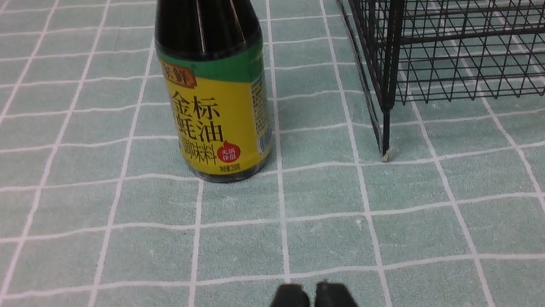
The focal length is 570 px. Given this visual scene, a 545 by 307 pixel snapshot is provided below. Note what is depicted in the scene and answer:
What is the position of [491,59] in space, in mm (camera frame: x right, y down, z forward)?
(169, -72, 441)

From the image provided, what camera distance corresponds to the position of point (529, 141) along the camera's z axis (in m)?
0.364

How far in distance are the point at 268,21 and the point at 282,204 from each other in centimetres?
22.5

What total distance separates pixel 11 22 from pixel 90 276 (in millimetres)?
314

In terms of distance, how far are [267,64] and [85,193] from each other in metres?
0.175

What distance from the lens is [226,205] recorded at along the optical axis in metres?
0.328

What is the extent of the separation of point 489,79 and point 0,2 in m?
0.435

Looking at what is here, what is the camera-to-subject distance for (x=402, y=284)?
0.280m

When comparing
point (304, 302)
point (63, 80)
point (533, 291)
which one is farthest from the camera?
point (63, 80)

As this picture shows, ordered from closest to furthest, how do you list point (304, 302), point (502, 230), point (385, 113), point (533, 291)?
point (304, 302) < point (533, 291) < point (502, 230) < point (385, 113)

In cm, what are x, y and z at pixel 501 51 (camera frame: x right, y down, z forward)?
(18.0, -8.1, 45.2)

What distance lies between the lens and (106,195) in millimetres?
338

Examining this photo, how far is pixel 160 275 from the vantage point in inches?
11.41

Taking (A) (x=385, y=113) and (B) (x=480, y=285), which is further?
(A) (x=385, y=113)

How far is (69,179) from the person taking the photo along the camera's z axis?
1.148 feet

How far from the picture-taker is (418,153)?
1.175 feet

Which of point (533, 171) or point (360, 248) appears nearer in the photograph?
point (360, 248)

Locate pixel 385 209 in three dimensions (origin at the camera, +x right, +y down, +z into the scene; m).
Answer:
(0.064, 0.032, 0.321)

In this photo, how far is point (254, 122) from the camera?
1.062 ft

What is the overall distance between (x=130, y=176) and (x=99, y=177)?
1.8 cm

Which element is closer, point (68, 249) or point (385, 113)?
point (68, 249)

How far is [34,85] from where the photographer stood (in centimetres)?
43.4

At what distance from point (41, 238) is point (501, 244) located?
0.804 feet
